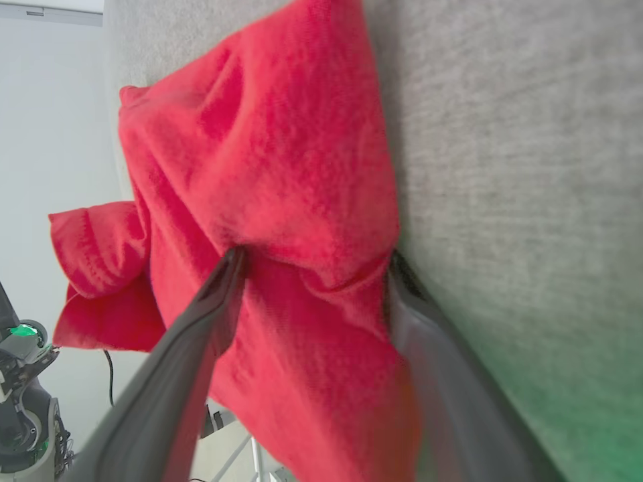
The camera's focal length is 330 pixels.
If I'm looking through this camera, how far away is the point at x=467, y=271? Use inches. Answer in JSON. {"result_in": 2.9}
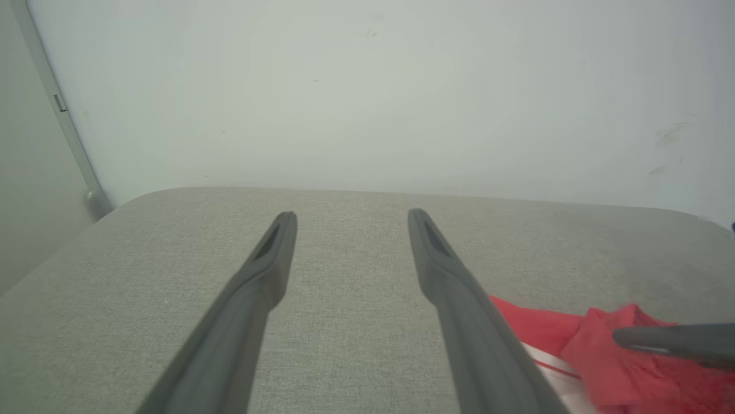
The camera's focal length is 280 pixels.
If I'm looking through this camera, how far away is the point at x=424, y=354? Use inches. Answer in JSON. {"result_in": 9.3}
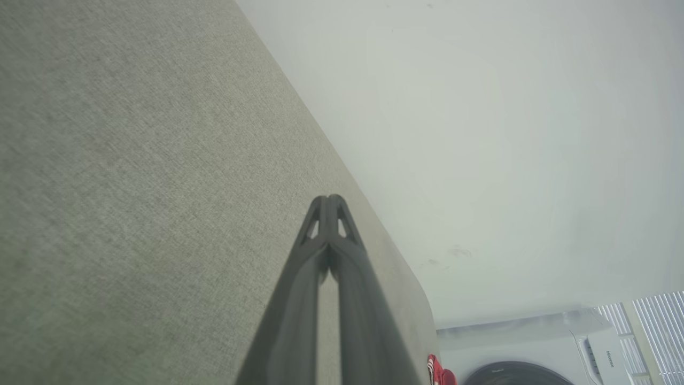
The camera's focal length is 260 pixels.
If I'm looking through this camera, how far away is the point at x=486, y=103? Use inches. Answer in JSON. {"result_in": 23.4}
